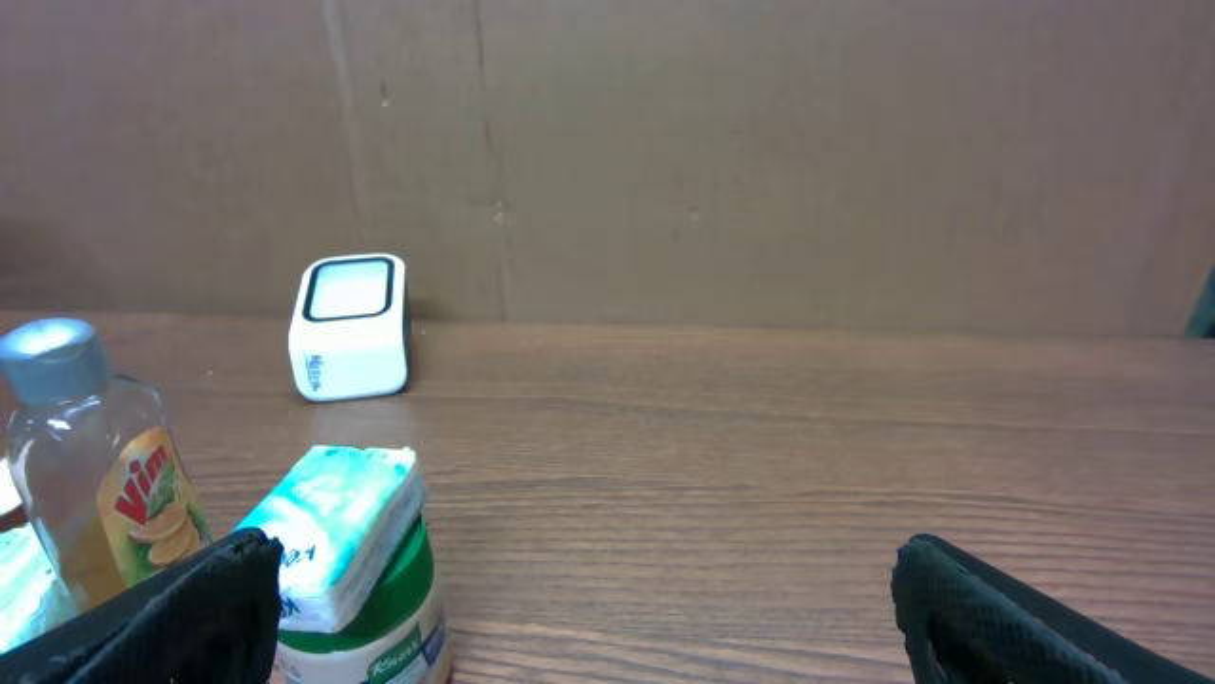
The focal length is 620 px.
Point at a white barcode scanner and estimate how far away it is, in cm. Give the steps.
Pixel: (348, 339)
Edge pixels: (291, 327), (409, 327)
Apparent span = 409 - 291 = 118 px
Physical span ~ 9.3 cm
Distance = focal length * physical span / apparent span = 620 * 9.3 / 118 = 48.9 cm
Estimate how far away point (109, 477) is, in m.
0.25
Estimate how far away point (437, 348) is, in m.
0.60
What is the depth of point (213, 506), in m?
0.39
